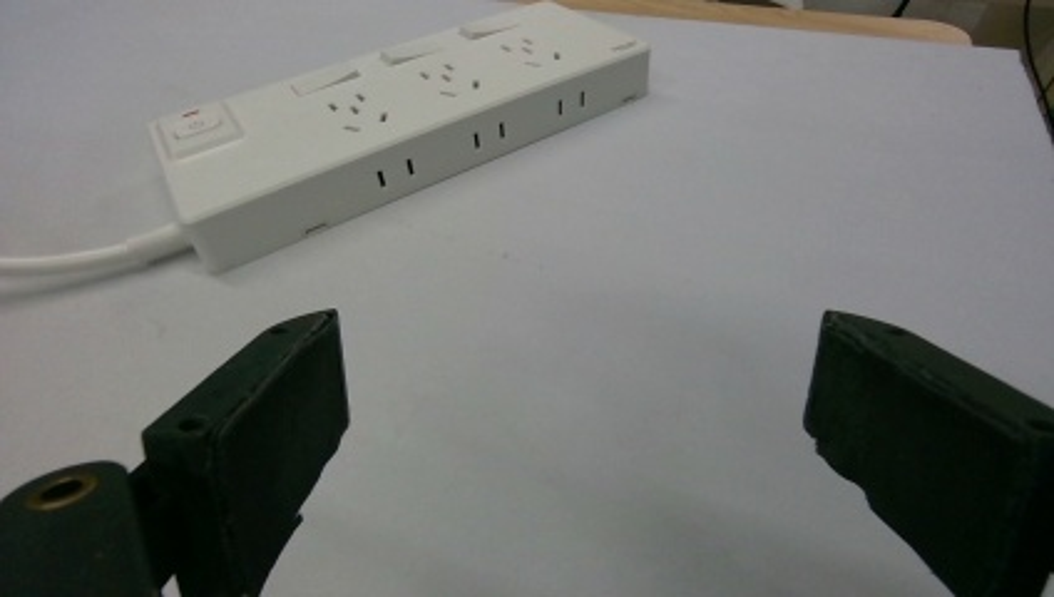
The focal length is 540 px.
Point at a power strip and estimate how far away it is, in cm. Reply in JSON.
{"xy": [292, 155], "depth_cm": 20.4}
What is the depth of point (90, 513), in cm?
5.2
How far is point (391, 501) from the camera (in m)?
0.134
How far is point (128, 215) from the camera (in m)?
0.225
